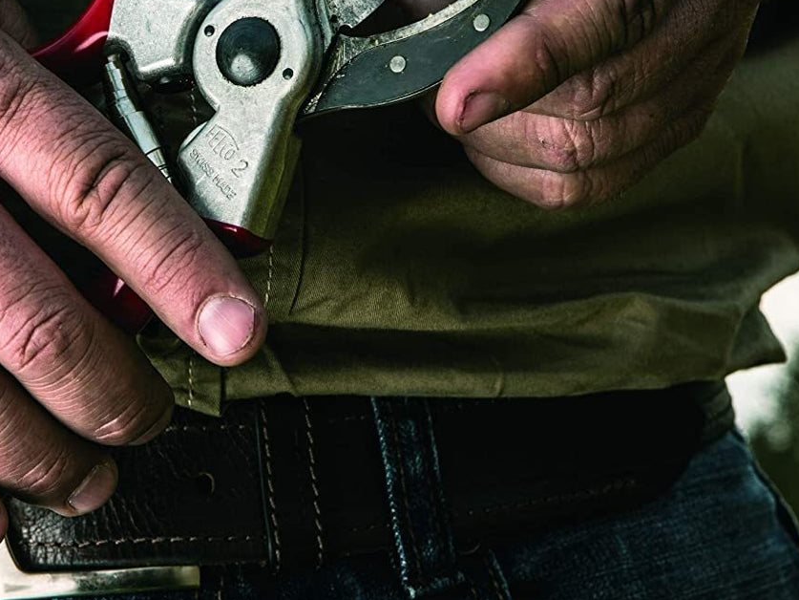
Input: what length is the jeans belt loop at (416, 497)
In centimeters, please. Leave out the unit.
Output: 5.0
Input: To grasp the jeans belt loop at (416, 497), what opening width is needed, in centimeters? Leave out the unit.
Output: 1.4
